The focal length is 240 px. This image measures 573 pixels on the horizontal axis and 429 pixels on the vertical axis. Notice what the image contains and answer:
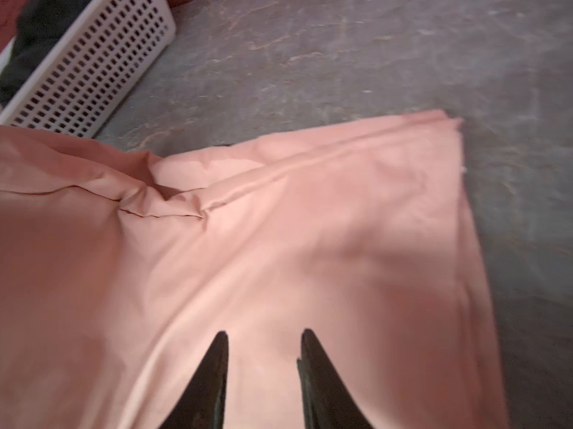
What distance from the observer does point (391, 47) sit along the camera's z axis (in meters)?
0.23

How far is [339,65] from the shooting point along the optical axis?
0.24 m

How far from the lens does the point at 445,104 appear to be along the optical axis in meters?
0.20

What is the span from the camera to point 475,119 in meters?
0.18

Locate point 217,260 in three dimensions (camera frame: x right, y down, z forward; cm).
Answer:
(-5.7, 3.4, 19.2)

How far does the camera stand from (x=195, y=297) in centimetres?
18.2

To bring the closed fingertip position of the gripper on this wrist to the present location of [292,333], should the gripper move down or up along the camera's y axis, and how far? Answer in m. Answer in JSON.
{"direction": "down", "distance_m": 0.024}

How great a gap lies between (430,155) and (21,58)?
57.6cm

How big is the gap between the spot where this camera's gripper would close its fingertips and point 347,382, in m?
0.07

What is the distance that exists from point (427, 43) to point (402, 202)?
0.15m

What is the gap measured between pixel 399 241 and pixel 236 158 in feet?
0.47

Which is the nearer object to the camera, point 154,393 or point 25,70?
point 154,393

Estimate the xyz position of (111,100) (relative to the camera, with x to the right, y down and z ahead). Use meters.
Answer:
(-0.278, -0.169, 0.351)

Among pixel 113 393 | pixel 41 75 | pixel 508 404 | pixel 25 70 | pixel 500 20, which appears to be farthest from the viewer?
pixel 25 70

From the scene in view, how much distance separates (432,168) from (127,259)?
9.74 inches

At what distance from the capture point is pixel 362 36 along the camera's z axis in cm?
24.5

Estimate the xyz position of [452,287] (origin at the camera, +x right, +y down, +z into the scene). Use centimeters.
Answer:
(9.0, 3.7, 14.5)

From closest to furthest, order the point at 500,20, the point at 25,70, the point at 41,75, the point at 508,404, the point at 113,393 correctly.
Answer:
the point at 508,404, the point at 113,393, the point at 500,20, the point at 41,75, the point at 25,70

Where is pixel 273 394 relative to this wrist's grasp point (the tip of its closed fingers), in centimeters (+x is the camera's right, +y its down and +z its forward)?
(0.2, 5.8, 6.0)

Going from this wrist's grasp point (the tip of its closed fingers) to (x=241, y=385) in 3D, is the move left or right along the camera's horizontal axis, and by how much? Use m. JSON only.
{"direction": "left", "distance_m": 0.019}

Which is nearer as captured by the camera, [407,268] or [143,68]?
[407,268]

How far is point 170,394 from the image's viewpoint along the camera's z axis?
180 millimetres

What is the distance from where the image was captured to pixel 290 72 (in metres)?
0.26

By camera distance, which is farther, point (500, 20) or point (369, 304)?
point (500, 20)

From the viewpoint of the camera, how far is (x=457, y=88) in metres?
0.20

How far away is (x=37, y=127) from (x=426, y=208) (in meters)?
0.45

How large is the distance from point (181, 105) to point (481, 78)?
317mm
